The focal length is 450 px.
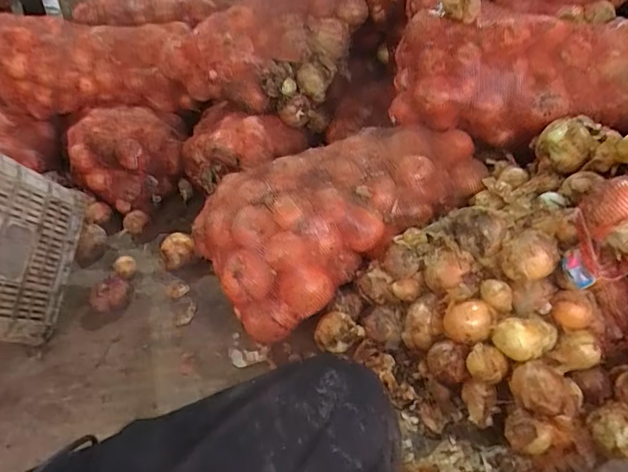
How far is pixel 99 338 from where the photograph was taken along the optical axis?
99.7cm

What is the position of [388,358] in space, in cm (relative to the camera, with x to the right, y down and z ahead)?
(14.4, 23.6, 87.8)

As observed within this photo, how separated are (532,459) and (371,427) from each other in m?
0.525

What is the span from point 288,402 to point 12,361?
36.16 inches

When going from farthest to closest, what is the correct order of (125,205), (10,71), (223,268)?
(10,71), (125,205), (223,268)

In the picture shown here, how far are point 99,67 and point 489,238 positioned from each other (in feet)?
5.029

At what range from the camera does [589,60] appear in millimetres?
1002

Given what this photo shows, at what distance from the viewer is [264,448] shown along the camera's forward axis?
317 millimetres

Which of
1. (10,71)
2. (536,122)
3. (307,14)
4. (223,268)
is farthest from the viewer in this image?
(10,71)

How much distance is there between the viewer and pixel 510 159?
3.371ft

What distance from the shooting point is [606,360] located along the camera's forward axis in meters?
0.781

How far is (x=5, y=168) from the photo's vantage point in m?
0.880

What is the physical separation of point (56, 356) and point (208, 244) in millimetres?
400

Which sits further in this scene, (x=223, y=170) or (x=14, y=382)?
(x=223, y=170)

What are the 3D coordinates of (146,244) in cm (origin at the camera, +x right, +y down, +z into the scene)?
(-47.6, 2.5, 128.7)

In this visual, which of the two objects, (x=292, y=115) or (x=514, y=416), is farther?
(x=292, y=115)

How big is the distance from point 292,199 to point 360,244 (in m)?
0.168

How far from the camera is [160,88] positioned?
62.32 inches

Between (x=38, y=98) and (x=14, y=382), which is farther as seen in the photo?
(x=38, y=98)

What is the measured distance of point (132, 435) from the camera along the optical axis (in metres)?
0.357

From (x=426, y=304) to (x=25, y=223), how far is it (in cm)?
82.7

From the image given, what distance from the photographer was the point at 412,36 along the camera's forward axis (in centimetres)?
105.1

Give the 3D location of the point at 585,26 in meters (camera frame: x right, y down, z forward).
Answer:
(0.621, -0.479, 1.038)
